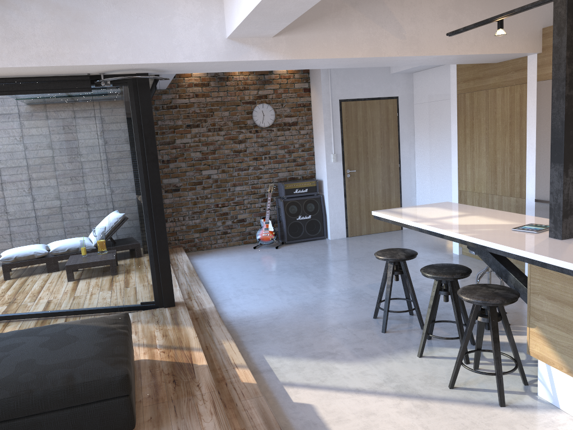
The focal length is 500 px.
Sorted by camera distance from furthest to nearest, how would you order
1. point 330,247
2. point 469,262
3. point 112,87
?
point 330,247 > point 469,262 > point 112,87

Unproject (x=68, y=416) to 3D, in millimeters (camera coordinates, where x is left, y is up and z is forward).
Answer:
(1062, -946, 2418)

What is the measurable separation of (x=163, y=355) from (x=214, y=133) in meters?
4.57

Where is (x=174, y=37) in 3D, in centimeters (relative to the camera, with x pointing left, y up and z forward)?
(84, 138, 370)

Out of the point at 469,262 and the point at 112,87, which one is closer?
the point at 112,87

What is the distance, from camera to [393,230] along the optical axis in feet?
26.5

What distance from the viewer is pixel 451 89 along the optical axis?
606 centimetres

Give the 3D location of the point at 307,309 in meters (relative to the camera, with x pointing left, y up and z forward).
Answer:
(-0.20, -0.83, 4.76)

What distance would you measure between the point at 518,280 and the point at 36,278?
399cm

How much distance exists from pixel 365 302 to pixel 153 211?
2.19 meters

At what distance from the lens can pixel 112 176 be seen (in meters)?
4.32

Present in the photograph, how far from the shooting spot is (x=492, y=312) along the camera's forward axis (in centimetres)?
297

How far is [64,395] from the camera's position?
7.85 ft

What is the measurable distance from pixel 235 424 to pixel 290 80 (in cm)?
595

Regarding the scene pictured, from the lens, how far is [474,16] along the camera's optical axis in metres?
4.44

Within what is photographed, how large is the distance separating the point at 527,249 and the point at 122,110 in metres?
3.30

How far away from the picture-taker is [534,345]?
286cm

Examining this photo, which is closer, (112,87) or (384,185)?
(112,87)

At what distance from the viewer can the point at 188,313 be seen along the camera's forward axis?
429 cm

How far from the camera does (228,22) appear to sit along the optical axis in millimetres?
3713

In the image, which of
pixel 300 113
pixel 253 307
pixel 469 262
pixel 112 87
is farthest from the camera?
pixel 300 113

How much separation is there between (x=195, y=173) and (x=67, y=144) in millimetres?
3218

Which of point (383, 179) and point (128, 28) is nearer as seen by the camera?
point (128, 28)
